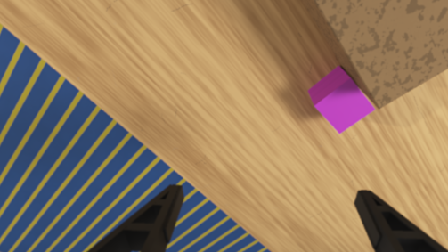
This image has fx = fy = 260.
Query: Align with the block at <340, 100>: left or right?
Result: right
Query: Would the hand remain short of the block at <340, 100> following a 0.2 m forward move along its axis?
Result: No
